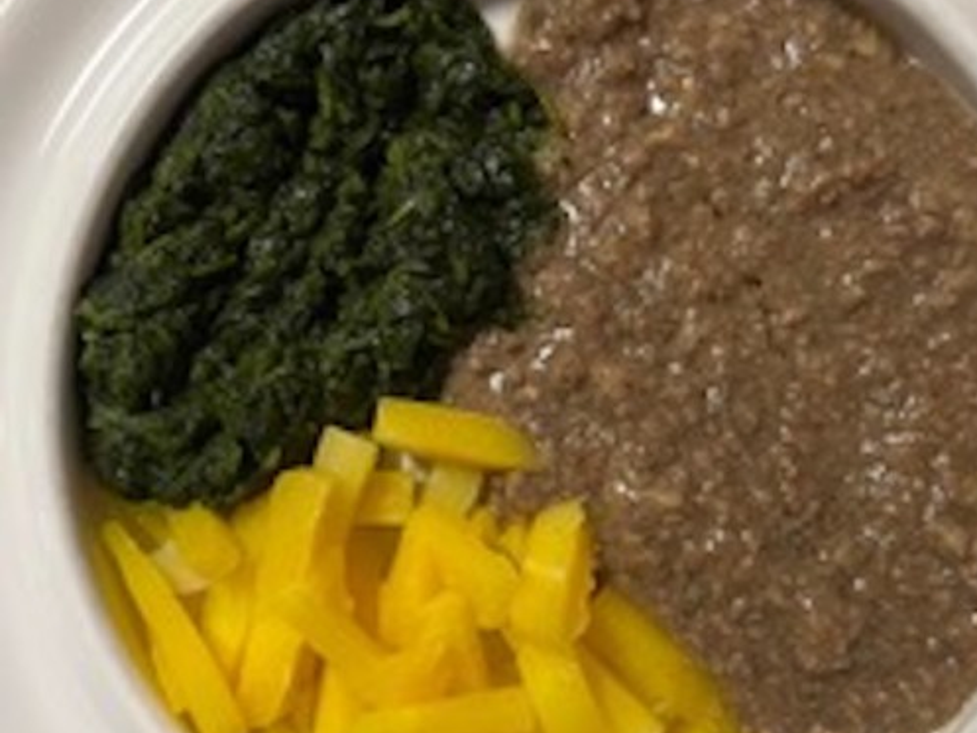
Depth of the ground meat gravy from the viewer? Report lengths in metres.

0.564 meters

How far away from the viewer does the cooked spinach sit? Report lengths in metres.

0.569 meters

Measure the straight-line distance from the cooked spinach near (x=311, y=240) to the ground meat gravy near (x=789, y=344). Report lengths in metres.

0.074 meters

